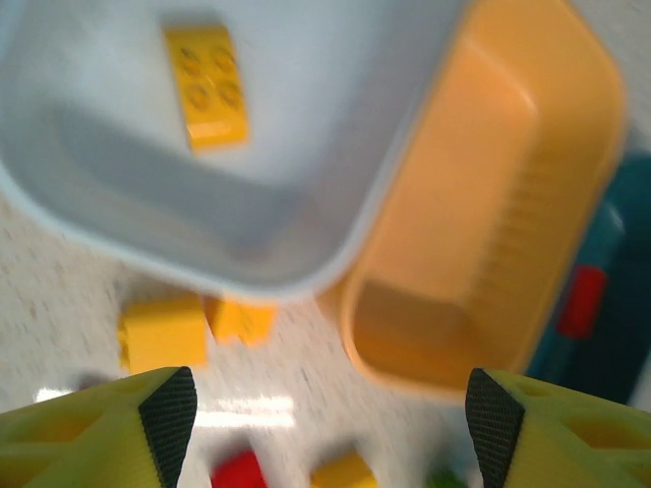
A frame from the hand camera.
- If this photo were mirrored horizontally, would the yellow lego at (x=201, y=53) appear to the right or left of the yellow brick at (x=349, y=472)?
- Right.
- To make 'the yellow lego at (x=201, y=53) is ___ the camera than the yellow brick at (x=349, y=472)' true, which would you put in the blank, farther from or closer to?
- Closer to.
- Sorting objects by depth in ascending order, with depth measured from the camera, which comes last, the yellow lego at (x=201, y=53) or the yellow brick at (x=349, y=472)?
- The yellow brick.
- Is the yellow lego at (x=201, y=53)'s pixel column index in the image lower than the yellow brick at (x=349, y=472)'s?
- Yes.
